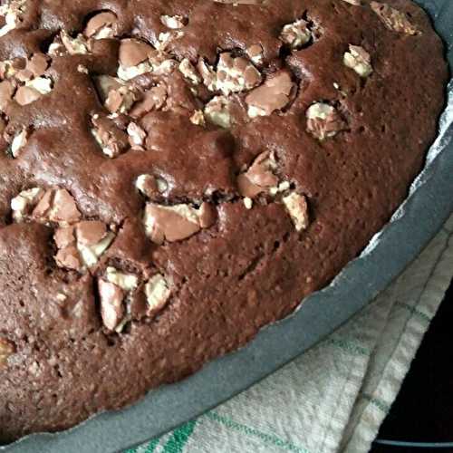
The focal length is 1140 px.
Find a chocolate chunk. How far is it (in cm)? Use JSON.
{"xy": [176, 221], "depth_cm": 43.0}
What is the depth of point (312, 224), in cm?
44.4
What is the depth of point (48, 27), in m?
0.489
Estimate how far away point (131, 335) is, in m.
0.424
